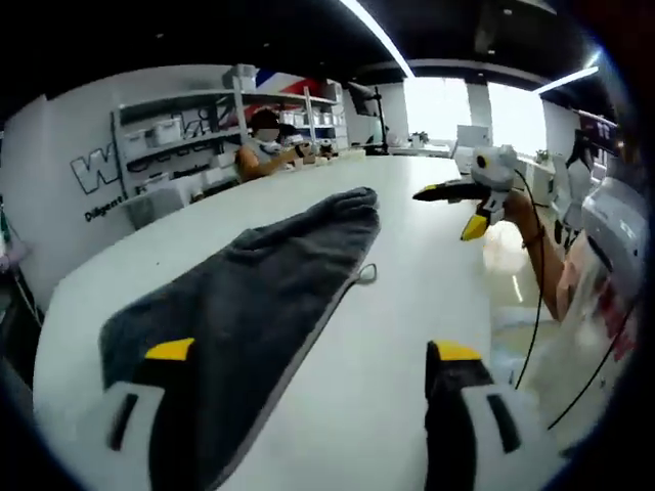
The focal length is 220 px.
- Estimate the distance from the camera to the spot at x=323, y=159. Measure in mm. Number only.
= 1441
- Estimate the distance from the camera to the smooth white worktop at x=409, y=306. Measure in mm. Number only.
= 220
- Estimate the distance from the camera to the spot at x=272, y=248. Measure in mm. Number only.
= 360
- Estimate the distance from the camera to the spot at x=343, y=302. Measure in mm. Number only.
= 243
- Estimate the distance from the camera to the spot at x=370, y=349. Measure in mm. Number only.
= 180
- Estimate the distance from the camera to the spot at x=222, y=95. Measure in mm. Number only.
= 2037
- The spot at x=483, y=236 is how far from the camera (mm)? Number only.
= 322
